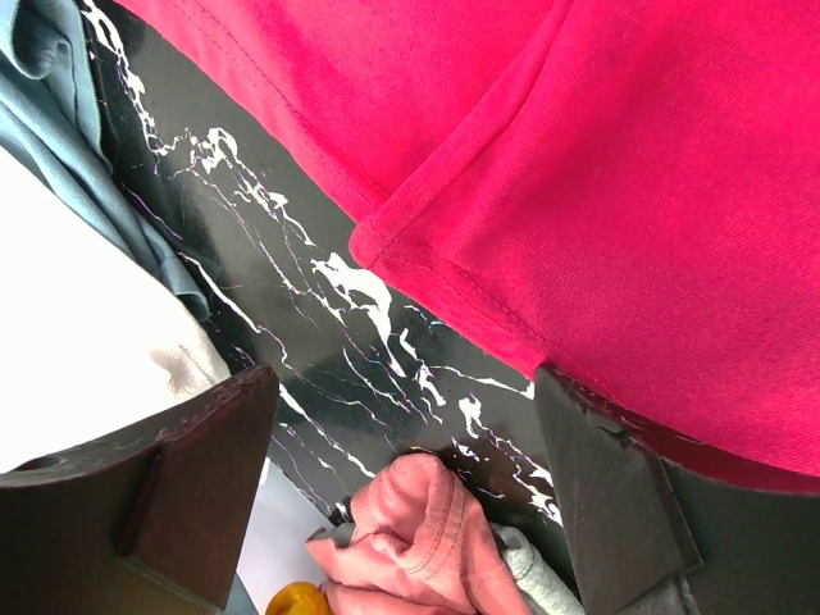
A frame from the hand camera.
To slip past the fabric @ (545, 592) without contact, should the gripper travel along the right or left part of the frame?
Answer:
Left
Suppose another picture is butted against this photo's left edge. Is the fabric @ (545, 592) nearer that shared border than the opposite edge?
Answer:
No
